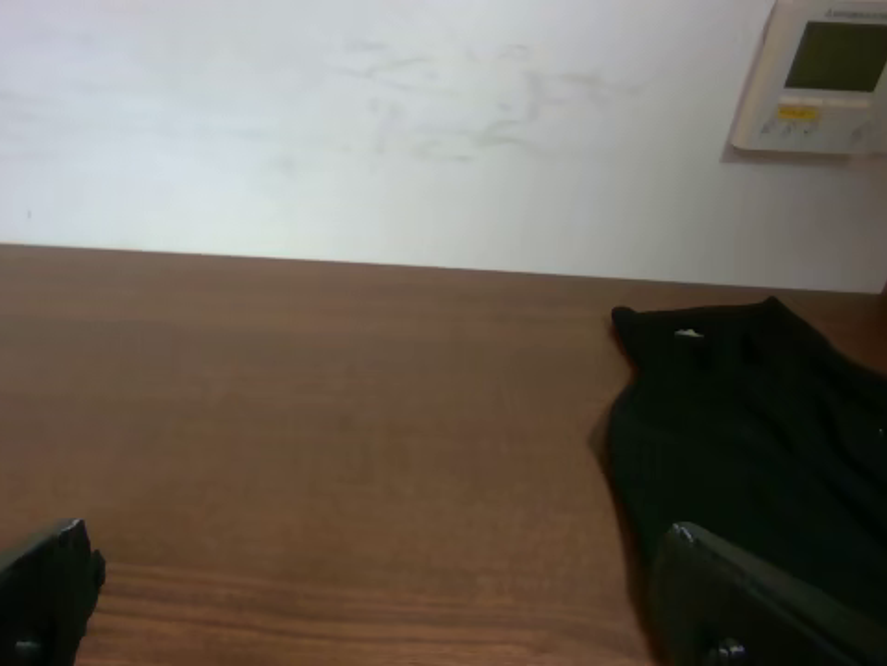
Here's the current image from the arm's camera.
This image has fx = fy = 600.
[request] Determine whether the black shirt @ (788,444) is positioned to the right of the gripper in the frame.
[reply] Yes.
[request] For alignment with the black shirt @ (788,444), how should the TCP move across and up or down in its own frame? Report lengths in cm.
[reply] Right by 26.7 cm and down by 15.6 cm.
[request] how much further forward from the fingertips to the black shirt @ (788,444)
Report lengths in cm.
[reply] About 25.1 cm.
